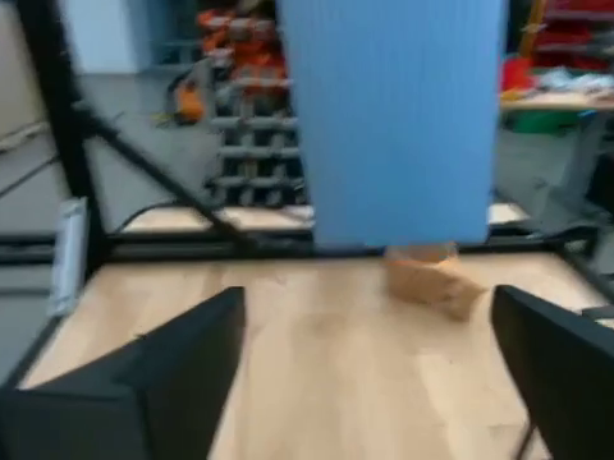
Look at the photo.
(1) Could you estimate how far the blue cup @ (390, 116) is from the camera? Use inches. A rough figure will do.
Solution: 5 inches
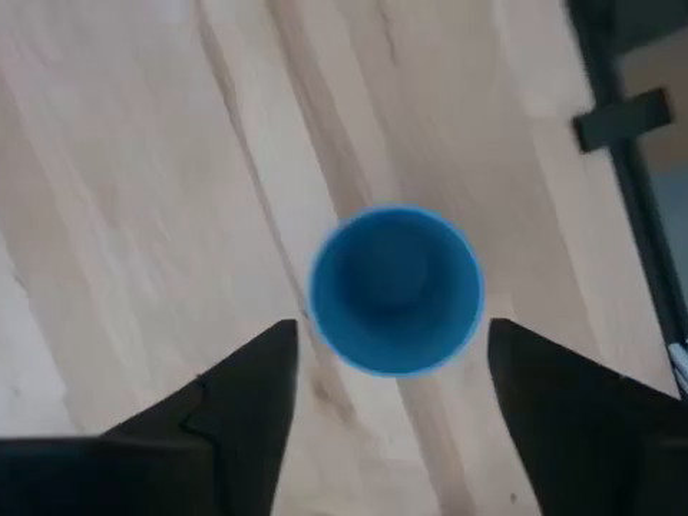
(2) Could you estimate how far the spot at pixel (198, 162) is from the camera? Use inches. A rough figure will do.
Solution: 13 inches
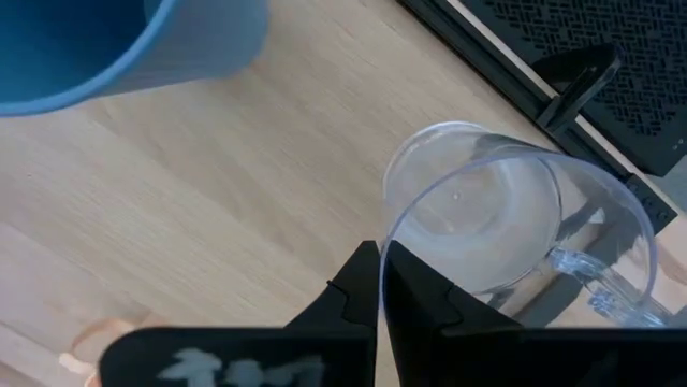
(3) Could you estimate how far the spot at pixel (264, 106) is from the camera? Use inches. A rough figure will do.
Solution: 6 inches
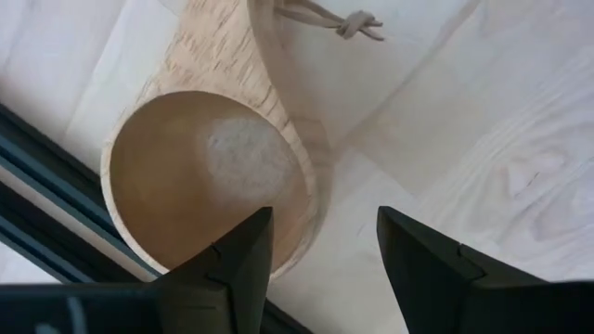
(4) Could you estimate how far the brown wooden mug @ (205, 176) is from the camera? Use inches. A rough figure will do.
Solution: 7 inches
